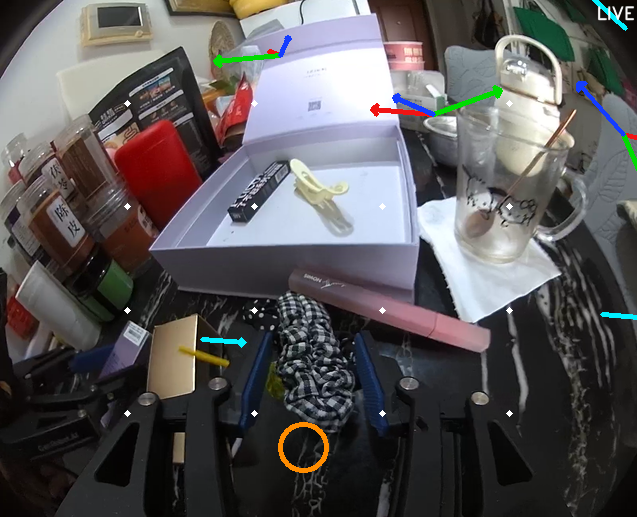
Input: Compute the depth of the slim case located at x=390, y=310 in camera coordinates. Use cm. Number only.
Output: 13.2
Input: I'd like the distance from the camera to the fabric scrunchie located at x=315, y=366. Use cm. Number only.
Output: 10.2
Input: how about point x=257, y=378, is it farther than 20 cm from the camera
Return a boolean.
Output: False
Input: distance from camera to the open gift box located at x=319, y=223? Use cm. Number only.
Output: 23.4
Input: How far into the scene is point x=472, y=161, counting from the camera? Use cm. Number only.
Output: 11.7
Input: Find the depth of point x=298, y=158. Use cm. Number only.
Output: 31.4
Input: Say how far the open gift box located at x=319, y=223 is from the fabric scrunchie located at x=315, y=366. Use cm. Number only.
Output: 15.9
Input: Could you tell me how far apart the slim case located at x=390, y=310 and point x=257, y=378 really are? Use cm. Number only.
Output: 8.2
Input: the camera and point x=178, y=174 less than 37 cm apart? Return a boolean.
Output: True
